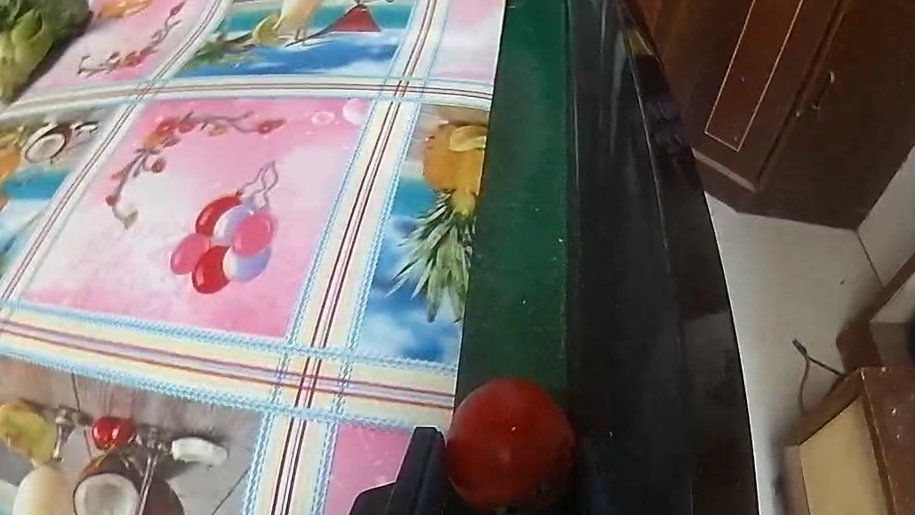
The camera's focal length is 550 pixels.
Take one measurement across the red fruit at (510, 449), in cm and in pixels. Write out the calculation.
True span ≈ 3.0 cm
Edge pixels: (507, 378), (513, 507)
Span in the image = √((513 - 507)² + (507 - 378)²) = 129 px
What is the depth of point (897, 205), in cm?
113.3
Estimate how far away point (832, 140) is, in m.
1.073
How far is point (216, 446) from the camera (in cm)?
13.1
